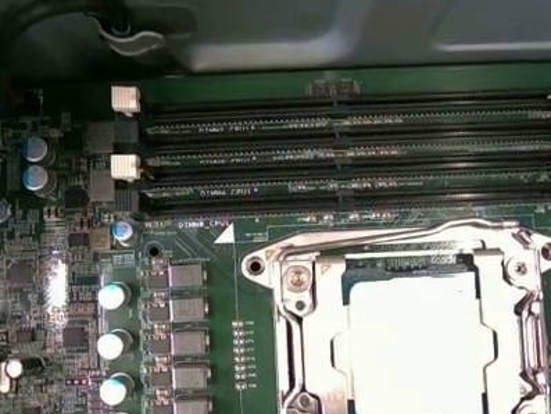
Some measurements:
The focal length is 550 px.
Q: How far is the surface at column 182, row 102 from where the picture was taken?
A: Its depth is about 7.1 inches.
Q: Any idea how far the surface at column 369, row 314 is from the surface at column 58, row 113?
A: My estimate is 4.6 inches.
Q: What is the depth value of the surface at column 550, row 53?
A: Roughly 7.2 inches from the viewpoint.
Q: Report the depth value at the surface at column 369, row 314.
A: It's roughly 6.5 inches from the lens.
Q: Distance of the surface at column 58, row 113 from the lens?
A: 7.1 inches.
Q: Find the depth of the surface at column 72, row 410.
A: Somewhere near 6.5 inches.
